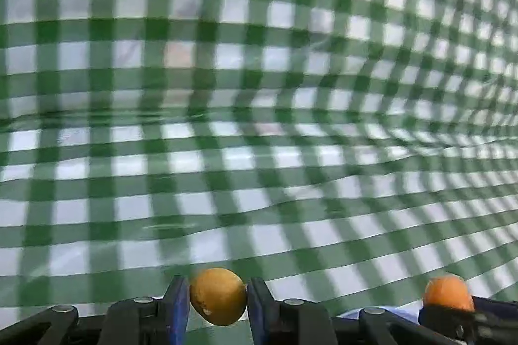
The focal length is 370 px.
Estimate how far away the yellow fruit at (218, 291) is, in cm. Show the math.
Real span ~ 2.4 cm
Edges: (218, 267), (218, 324)
Apparent span = 324 - 267 = 57 px
Distance from the camera = focal length * real span / apparent span = 370 * 2.4 / 57 = 15.6 cm
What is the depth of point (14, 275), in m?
0.268
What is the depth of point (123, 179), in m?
0.372
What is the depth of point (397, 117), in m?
0.563
